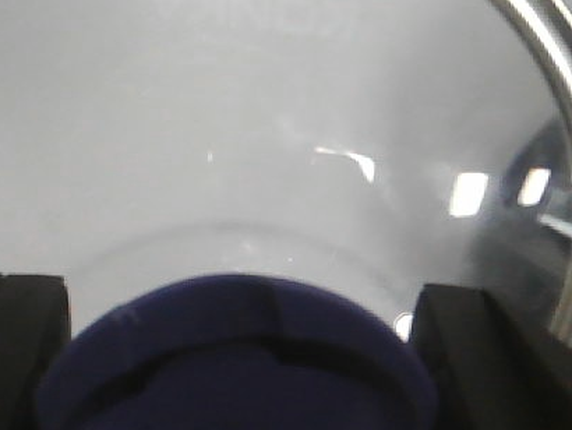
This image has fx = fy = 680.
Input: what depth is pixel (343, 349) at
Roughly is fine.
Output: 9 cm
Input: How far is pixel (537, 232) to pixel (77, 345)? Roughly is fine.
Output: 22 cm
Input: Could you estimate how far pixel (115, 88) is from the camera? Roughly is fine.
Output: 26 cm
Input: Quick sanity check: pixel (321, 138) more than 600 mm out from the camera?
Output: no
